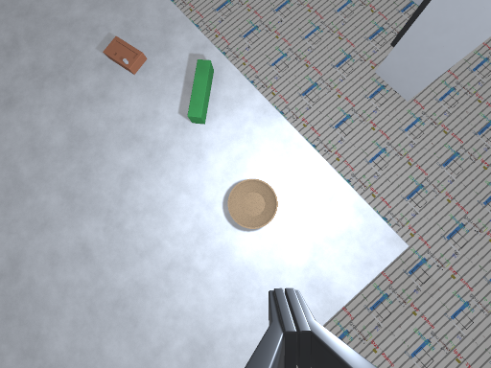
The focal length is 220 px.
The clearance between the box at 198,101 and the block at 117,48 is 14.8 cm.
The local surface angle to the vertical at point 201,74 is 90°.
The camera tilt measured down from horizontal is 81°.
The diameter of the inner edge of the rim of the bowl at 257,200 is 10.0 cm.
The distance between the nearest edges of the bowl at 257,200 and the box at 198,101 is 17.0 cm.
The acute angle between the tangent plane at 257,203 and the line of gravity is 90°.
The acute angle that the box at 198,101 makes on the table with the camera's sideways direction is 83°.
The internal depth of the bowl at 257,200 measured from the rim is 2.5 cm.
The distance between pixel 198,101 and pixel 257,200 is 26.2 cm.
